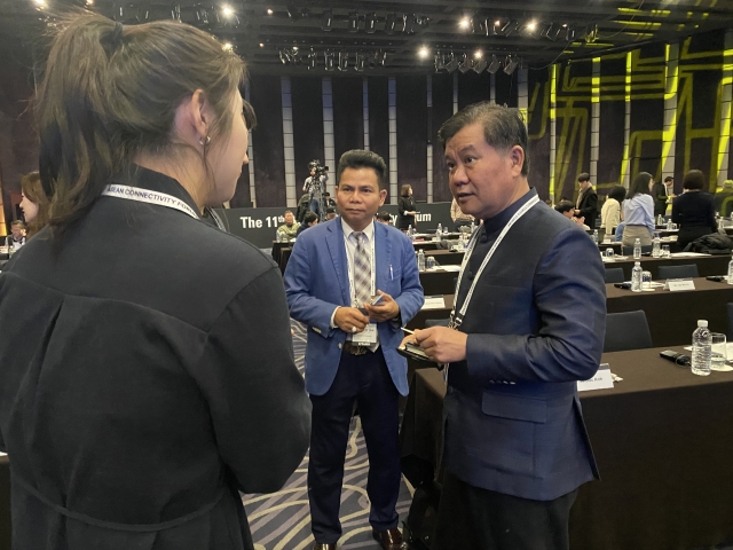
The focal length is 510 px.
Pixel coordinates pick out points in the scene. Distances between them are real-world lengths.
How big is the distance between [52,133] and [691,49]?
12.9 m

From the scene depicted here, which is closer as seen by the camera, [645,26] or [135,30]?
[135,30]

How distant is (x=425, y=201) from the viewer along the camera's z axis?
13.5 meters

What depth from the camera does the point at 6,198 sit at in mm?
10359

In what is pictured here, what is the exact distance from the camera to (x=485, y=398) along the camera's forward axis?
1.28m

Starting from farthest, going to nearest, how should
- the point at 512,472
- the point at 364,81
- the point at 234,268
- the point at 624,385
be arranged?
the point at 364,81 → the point at 624,385 → the point at 512,472 → the point at 234,268

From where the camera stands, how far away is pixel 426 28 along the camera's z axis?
9.24m

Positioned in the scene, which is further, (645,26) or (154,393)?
(645,26)

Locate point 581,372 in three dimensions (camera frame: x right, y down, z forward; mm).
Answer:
(499, 228, 1182)

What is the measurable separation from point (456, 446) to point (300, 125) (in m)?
12.3

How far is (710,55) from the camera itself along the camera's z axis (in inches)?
402

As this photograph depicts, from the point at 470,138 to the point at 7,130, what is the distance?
38.7 feet

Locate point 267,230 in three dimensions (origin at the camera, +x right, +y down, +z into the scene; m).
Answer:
(-2.24, -1.00, 11.52)

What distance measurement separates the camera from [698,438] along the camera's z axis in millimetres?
1896

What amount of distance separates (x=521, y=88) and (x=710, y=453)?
41.8 feet

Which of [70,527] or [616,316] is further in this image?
[616,316]

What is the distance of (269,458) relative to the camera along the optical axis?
72 centimetres

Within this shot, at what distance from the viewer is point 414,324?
343cm

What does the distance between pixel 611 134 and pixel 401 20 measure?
21.1 feet

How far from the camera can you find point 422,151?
523 inches

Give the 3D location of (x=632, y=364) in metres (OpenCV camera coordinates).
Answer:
(1.11, 0.38, 2.12)

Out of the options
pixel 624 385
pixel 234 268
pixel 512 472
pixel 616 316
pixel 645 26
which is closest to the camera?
pixel 234 268

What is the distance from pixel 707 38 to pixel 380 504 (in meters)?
12.0
